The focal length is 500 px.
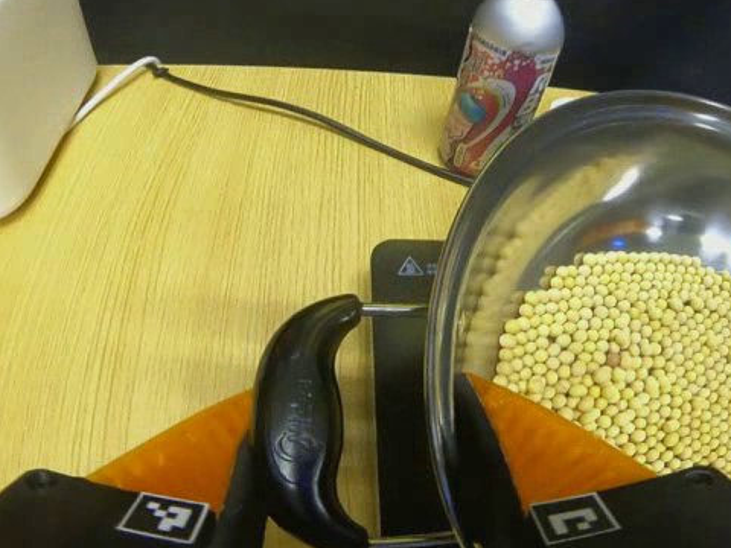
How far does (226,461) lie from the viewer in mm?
112

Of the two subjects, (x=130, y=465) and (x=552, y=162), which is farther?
(x=552, y=162)

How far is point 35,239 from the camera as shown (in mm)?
280

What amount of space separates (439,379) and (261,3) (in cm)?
46.8

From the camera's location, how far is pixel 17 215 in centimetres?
28.8

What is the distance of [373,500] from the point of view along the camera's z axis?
0.210m

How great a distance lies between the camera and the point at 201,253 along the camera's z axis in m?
0.291

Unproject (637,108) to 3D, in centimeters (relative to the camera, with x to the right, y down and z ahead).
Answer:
(12.6, -8.1, 18.6)

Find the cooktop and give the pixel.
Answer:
(404,341)

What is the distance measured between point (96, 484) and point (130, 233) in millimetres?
242

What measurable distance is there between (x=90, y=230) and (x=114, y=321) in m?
0.081

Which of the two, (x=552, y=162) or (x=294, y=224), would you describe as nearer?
(x=552, y=162)

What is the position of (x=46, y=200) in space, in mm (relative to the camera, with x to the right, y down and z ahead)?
(-234, -49, 299)

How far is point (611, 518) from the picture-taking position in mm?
75

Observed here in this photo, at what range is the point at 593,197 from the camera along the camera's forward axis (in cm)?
21.7

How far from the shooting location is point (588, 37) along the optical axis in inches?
17.76

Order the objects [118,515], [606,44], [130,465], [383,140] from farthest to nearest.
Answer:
1. [606,44]
2. [383,140]
3. [130,465]
4. [118,515]

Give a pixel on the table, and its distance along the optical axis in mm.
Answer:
(99, 296), 266 mm

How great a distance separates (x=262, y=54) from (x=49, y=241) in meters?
0.331
